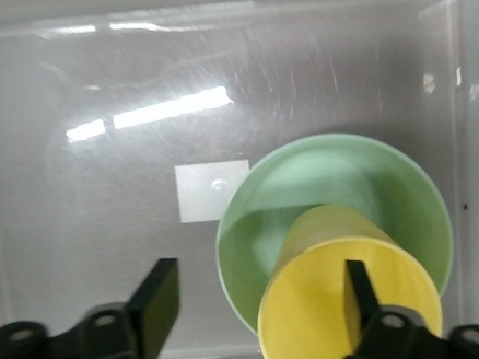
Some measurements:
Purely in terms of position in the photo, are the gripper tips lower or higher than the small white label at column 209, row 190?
lower
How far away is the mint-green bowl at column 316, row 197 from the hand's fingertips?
10.0 cm
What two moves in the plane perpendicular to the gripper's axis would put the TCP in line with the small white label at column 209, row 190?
3.7 cm left, then 2.1 cm up
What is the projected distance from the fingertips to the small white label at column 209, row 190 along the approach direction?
9.4 cm
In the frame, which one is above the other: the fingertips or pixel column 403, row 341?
the fingertips
